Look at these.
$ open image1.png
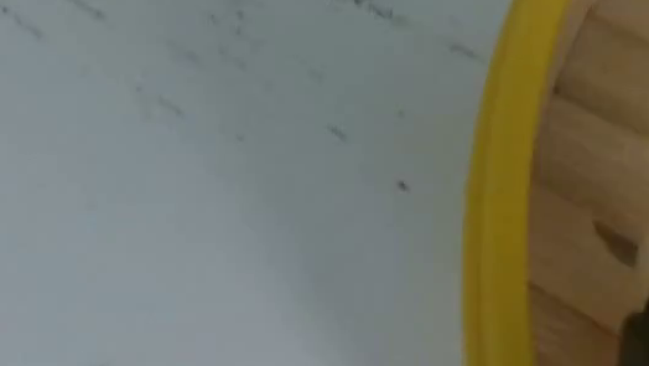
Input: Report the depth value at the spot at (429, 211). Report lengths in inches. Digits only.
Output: 7.7
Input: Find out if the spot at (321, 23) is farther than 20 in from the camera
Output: no
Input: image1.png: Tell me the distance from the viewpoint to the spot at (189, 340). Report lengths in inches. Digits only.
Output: 7.6
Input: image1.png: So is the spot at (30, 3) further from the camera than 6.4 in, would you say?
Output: yes
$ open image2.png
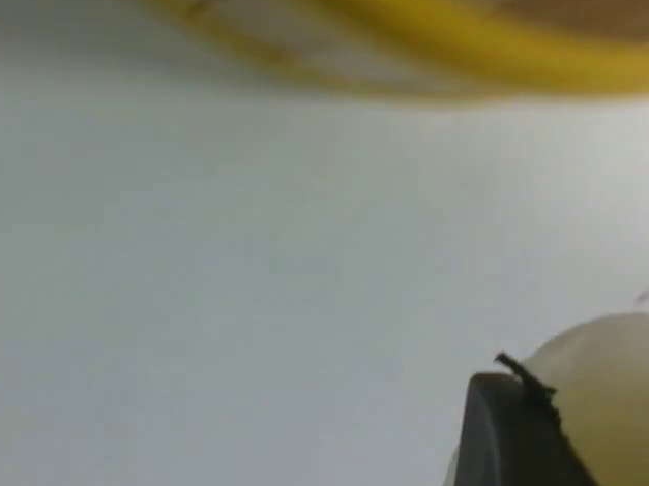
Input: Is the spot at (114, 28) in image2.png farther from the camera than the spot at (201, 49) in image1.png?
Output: no
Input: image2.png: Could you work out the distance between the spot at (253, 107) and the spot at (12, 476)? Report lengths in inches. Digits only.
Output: 3.5
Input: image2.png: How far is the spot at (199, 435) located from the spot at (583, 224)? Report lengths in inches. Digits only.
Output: 4.2
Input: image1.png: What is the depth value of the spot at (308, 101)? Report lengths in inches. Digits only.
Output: 8.1
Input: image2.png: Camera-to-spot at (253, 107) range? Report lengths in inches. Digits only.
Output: 7.6
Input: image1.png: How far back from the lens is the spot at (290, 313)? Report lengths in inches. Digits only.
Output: 7.6
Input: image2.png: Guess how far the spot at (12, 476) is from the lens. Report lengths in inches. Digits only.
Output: 7.2
